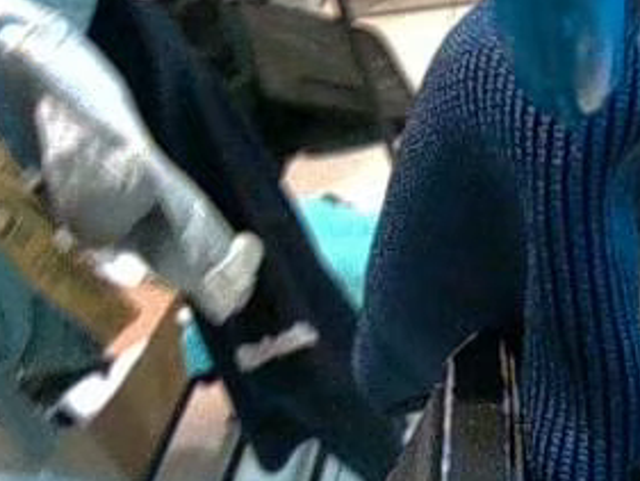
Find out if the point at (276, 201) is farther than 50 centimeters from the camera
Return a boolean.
True

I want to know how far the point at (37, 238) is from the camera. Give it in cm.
Approx. 56.1 centimeters

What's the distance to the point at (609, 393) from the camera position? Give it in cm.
Approx. 7.2 centimeters

